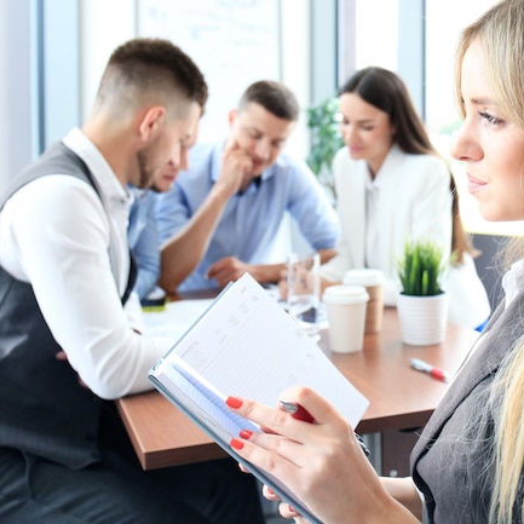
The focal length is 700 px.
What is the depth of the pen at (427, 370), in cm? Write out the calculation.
Edges: (409, 361), (448, 379)
True size across the view ≈ 9.4 cm
Apparent size = sqrt((448 - 409)^2 + (379 - 361)^2) = 43 px
Distance = focal length * true size / apparent size = 700 * 9.4 / 43 = 153.0 cm
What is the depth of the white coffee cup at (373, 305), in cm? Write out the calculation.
Edges: (366, 268), (366, 334)
True size across the view ≈ 17.3 cm
Apparent size = 334 - 268 = 66 px
Distance = focal length * true size / apparent size = 700 * 17.3 / 66 = 183.5 cm
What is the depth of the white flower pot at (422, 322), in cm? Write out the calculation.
Edges: (422, 296), (422, 346)
True size across the view ≈ 12.3 cm
Apparent size = 346 - 296 = 50 px
Distance = focal length * true size / apparent size = 700 * 12.3 / 50 = 172.2 cm
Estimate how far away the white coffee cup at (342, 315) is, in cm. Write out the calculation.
Edges: (345, 285), (345, 353)
True size across the view ≈ 16.4 cm
Apparent size = 353 - 285 = 68 px
Distance = focal length * true size / apparent size = 700 * 16.4 / 68 = 168.8 cm
